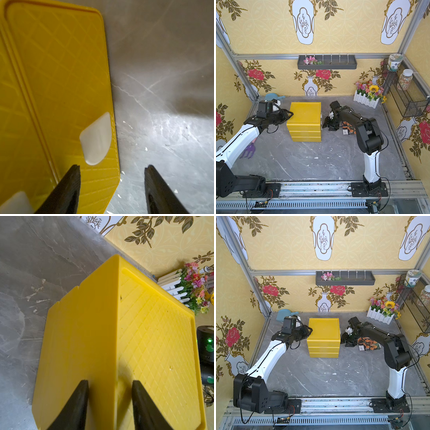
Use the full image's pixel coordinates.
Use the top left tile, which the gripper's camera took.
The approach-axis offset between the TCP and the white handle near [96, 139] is 2.7 cm.
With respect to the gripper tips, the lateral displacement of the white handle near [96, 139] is 1.2 cm to the left.
